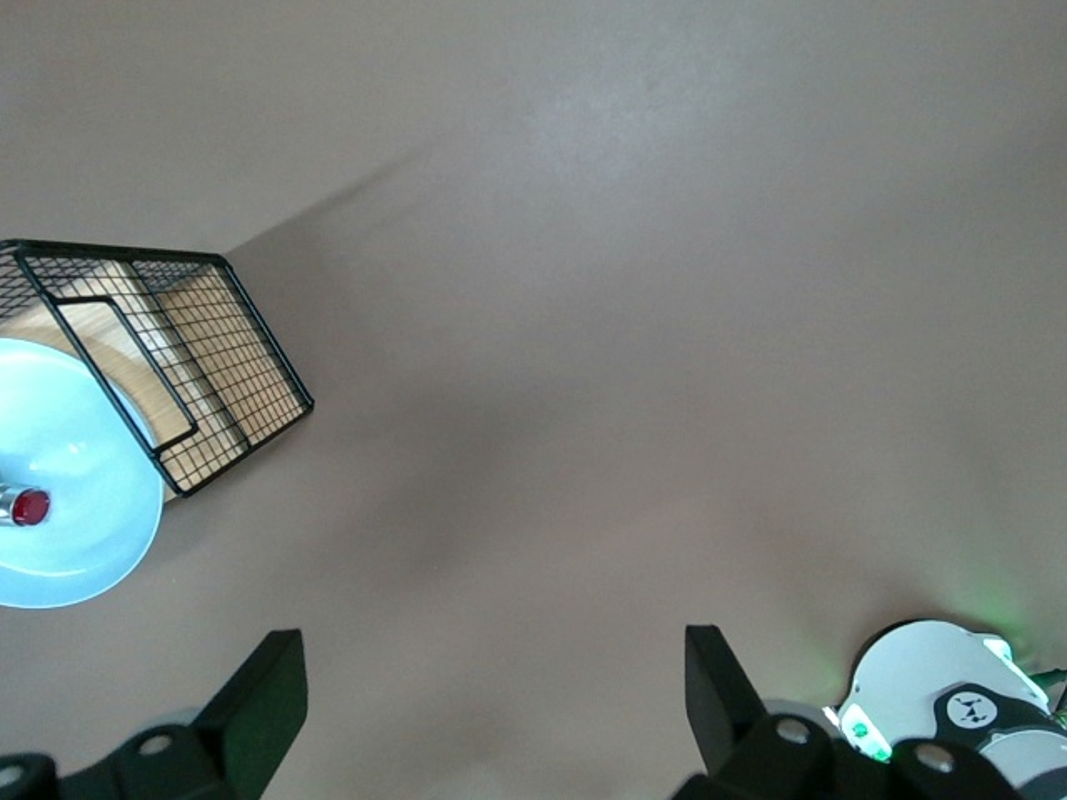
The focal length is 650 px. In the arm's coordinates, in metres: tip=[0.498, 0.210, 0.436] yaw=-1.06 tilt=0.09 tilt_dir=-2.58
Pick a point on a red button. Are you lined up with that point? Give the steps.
Red button: at (30, 504)
Where the gripper would land: (518, 369)
Error right in the image ≈ -0.327 m
Error up in the image ≈ -0.060 m
Image right, in the arm's axes = (cos(yaw), sin(yaw)) = (cos(-1.06), sin(-1.06)) = (0.489, -0.872)
Image up, in the arm's axes = (-sin(yaw), cos(yaw)) = (0.872, 0.489)
Move = error right * image right + error up * image up = -0.327 * (0.489, -0.872) + (-0.060) * (0.872, 0.489) = (-0.212, 0.256) m
Target = tip + move = (0.498, 0.210) + (-0.212, 0.256) = (0.286, 0.466) m
Length of the move = sqrt((-0.212)^2 + 0.256^2) = 0.332 m
Lined up (within 0.02 m)? 0.332 >= 0.02, so no
